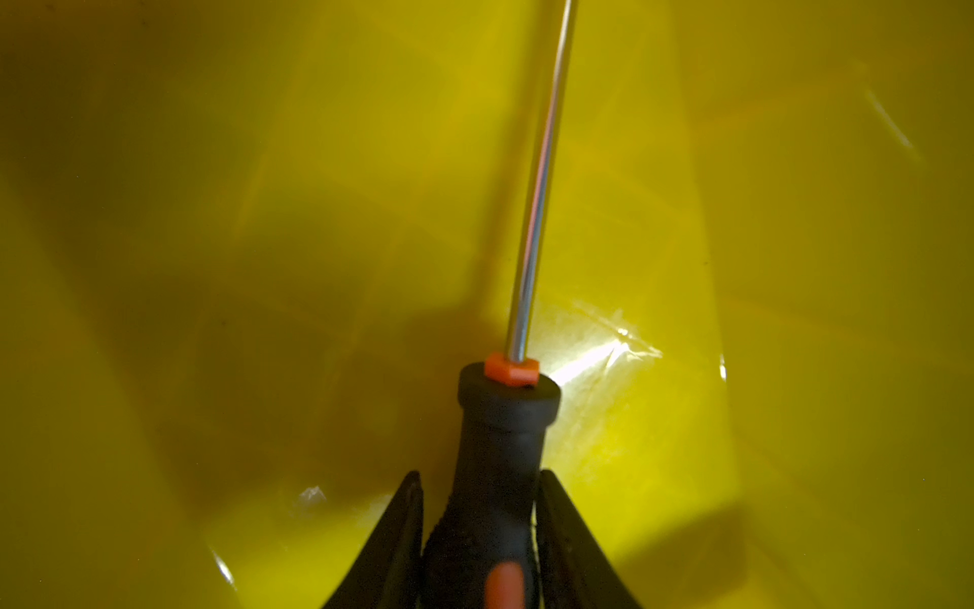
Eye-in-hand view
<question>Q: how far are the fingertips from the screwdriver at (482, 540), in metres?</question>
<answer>0.021 metres</answer>
